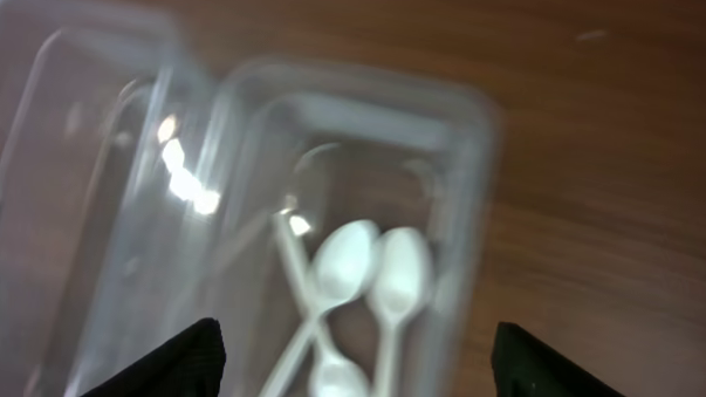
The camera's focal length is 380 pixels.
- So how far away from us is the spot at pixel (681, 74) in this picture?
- 0.248 m
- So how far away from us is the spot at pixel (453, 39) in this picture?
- 0.274 m
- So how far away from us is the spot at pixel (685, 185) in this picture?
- 0.241 m
